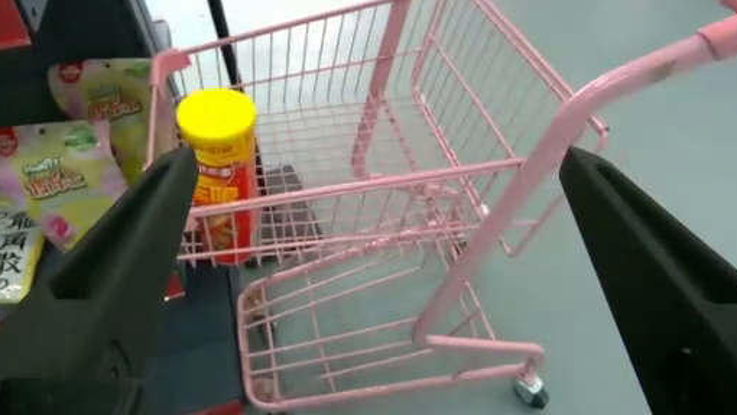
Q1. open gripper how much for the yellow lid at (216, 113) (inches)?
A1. Best guess: 2.7 in.

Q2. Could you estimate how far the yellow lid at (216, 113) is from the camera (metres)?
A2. Approximately 0.418 m.

